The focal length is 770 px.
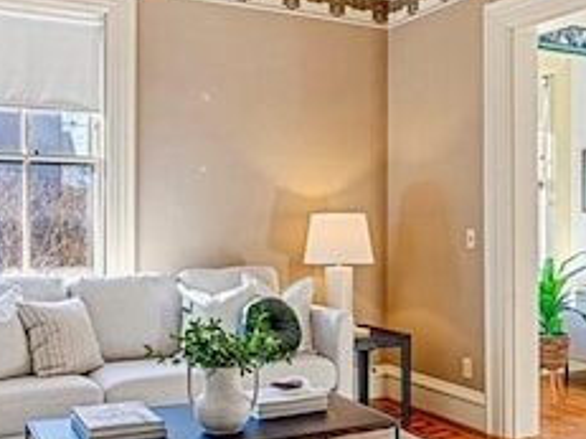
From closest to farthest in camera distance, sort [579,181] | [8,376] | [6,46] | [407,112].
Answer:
[8,376], [6,46], [407,112], [579,181]

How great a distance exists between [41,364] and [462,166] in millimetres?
2731

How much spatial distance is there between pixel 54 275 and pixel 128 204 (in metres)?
0.59

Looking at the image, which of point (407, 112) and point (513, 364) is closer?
point (513, 364)

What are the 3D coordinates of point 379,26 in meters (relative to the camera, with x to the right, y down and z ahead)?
(0.64, -1.42, 5.57)

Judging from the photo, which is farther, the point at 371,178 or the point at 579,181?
the point at 579,181

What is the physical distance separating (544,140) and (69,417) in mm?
4745

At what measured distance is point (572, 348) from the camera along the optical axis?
20.1ft

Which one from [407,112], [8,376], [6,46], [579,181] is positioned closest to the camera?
[8,376]

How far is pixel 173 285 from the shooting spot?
4.46 metres

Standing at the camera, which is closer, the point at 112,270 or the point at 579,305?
the point at 112,270

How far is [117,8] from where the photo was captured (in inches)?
182

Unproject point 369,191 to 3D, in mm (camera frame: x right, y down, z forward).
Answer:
(552, -209, 5534)

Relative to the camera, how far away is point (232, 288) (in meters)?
4.57

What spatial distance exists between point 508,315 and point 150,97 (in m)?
2.53

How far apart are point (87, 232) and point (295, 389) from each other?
2.01 meters

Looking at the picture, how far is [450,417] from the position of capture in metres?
4.95

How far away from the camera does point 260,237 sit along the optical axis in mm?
5104

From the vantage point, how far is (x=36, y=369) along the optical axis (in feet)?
12.3

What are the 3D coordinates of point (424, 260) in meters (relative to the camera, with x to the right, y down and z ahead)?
(0.90, 0.27, 5.23)

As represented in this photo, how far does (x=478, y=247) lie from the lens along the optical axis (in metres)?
4.74

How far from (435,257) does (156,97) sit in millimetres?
2093

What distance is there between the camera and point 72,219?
461 centimetres
